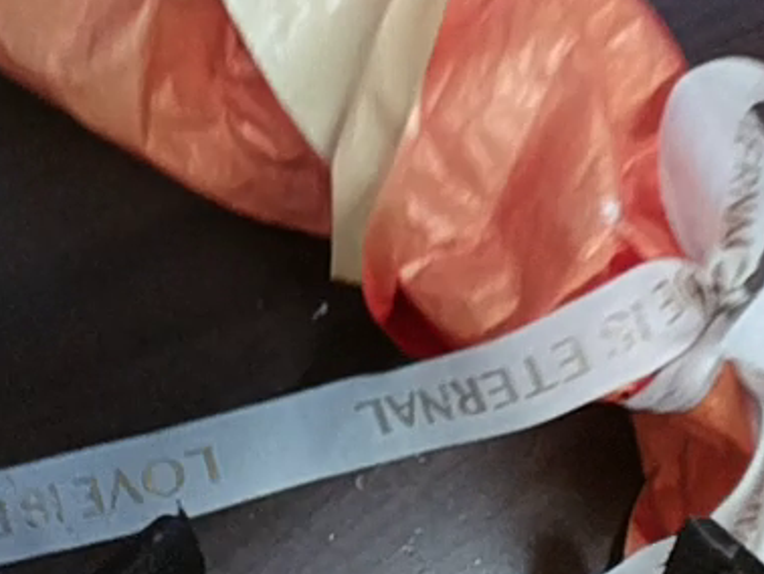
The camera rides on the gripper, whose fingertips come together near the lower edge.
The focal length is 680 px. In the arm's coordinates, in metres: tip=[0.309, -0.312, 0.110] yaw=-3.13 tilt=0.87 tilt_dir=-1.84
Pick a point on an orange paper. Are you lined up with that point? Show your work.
Orange paper: pixel (520, 199)
Spot straight below the gripper: (329, 520)
Error right in the picture: about 0.029 m
Error up in the picture: about 0.075 m
Picture right, in the arm's axes = (cos(yaw), sin(yaw)) = (cos(-3.13), sin(-3.13)) = (-1.000, -0.012)
Picture up, in the arm's axes = (-sin(yaw), cos(yaw)) = (0.012, -1.000)
Move = error right * picture right + error up * picture up = 0.029 * (-1.000, -0.012) + 0.075 * (0.012, -1.000) = (-0.028, -0.075) m
Target = tip + move = (0.309, -0.312) + (-0.028, -0.075) = (0.281, -0.387) m
Distance to move = sqrt((-0.028)^2 + (-0.075)^2) = 0.080 m
Lined up (within 0.02 m)? 0.080 >= 0.02, so no
